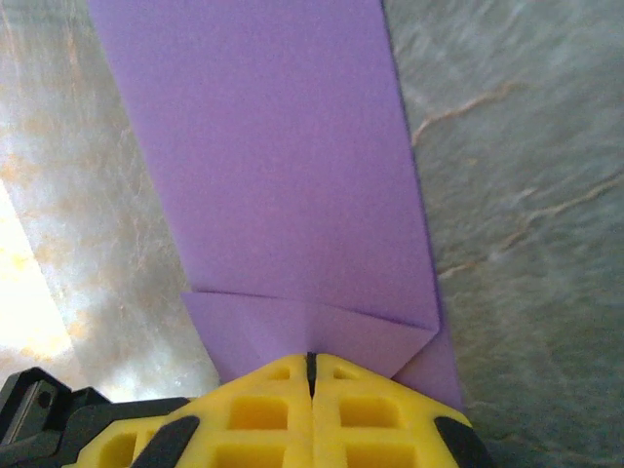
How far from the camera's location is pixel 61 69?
171 mm

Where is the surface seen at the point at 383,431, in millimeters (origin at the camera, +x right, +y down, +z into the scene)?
(11, 32, 60)

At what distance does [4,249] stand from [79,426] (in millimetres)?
628

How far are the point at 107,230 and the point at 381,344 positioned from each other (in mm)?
181

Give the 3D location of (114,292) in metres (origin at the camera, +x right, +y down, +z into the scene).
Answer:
(-0.128, 0.039, 0.241)

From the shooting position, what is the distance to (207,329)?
13.7 cm

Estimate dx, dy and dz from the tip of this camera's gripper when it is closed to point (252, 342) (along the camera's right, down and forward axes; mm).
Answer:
(-20, -1, 22)

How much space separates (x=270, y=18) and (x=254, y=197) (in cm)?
3.7

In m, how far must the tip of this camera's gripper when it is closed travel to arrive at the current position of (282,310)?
0.018

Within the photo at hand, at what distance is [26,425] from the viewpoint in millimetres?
133

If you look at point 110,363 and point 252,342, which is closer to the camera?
point 252,342

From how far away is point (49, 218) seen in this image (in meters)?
0.343

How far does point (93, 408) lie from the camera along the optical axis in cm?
12.9

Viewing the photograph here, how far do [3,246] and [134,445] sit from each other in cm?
64.2

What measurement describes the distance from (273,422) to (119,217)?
5.62 inches

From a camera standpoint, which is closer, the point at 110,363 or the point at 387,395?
the point at 387,395

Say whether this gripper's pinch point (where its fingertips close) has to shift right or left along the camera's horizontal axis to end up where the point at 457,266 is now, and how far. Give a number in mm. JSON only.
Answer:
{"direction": "right", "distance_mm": 21}

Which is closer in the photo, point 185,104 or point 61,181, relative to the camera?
point 185,104

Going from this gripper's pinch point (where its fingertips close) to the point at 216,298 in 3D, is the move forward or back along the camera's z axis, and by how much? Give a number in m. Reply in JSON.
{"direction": "forward", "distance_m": 0.028}

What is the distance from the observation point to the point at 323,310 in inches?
3.31

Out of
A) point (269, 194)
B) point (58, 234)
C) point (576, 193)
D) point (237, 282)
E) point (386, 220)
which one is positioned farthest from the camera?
point (58, 234)

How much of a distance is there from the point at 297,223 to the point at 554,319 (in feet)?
0.159

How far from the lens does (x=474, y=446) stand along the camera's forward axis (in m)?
0.057

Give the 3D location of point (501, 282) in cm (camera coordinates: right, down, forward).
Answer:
(2.6, 0.7, 5.4)

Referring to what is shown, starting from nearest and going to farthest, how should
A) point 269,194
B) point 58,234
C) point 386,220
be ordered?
point 386,220 < point 269,194 < point 58,234

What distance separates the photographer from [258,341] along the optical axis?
112mm

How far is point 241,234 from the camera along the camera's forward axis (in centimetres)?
9.9
